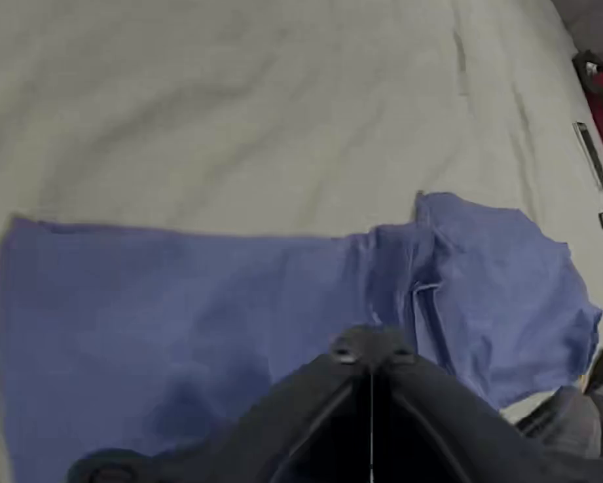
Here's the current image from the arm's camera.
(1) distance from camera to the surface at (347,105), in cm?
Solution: I'd estimate 26.3 cm.
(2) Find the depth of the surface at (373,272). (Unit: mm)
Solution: That's 228 mm.
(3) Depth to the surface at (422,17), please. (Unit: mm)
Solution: 367 mm, roughly.
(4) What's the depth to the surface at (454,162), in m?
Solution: I'd say 0.310 m.
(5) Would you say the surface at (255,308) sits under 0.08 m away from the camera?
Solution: nope
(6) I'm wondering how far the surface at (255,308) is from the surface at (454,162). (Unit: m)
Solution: roughly 0.226 m
